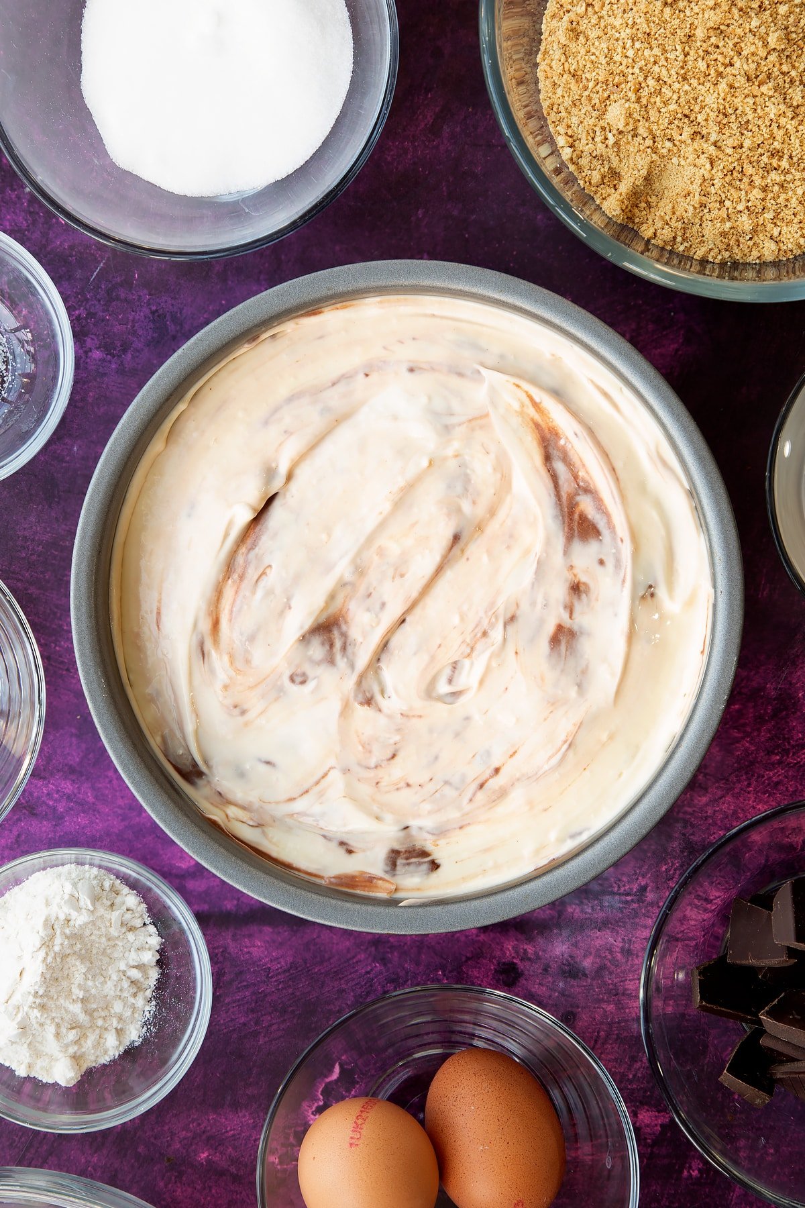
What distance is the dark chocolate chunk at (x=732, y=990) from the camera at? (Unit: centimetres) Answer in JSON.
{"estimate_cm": 45.6}
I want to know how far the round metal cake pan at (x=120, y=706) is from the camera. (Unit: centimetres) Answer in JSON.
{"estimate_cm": 43.3}
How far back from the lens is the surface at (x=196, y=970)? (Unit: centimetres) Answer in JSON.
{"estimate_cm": 48.3}
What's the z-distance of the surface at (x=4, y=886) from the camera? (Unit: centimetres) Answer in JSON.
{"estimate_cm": 47.8}
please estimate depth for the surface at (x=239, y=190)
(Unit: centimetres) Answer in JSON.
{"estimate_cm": 45.8}
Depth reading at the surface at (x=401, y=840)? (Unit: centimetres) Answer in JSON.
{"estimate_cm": 45.0}
